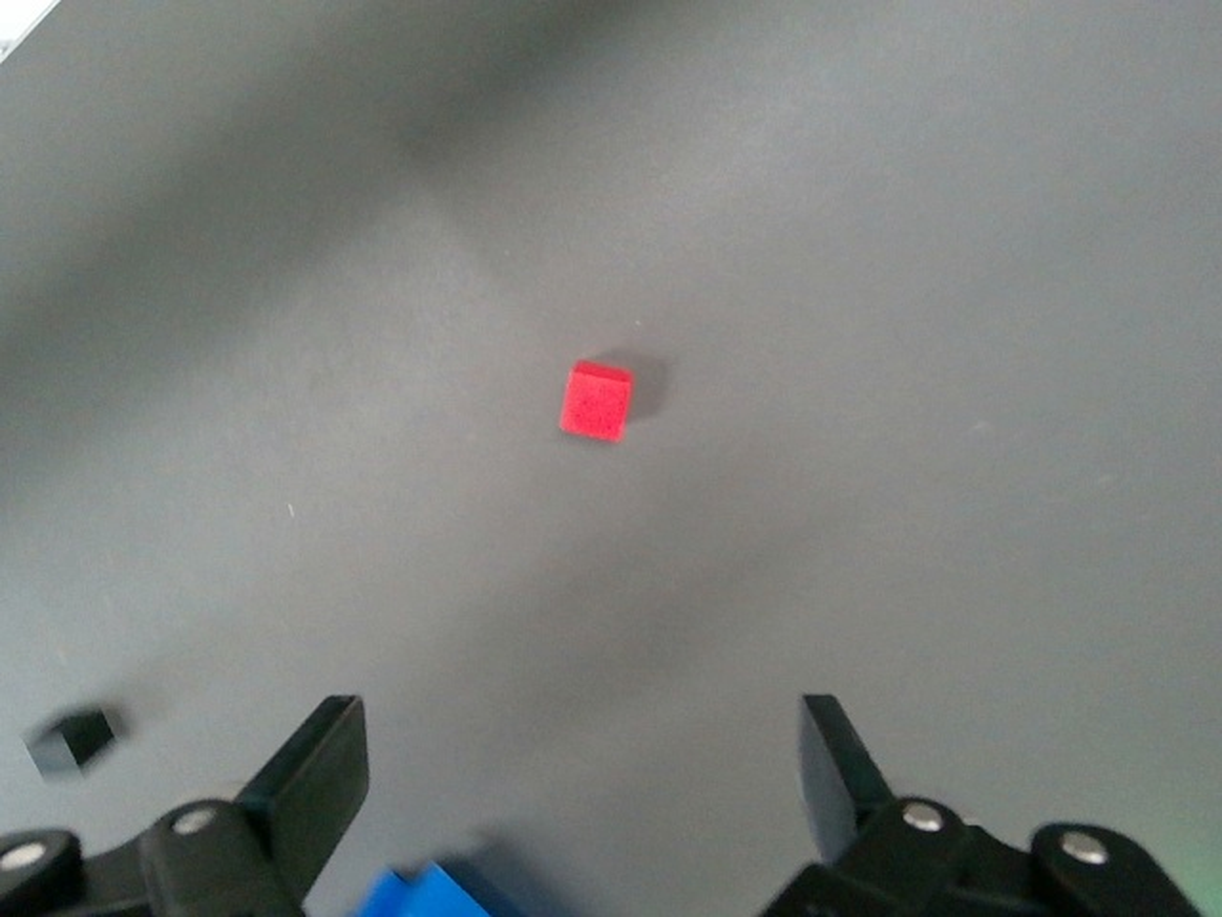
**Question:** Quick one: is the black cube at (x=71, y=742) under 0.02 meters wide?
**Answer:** no

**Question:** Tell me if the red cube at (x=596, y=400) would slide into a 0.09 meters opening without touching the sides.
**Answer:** yes

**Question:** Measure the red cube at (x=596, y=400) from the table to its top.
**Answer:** 0.038 meters

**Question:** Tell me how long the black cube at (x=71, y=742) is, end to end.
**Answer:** 0.067 meters

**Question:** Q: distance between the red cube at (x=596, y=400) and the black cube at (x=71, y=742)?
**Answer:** 0.486 meters

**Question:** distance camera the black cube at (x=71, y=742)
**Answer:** 0.551 meters

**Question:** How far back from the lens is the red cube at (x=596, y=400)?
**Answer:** 0.424 meters

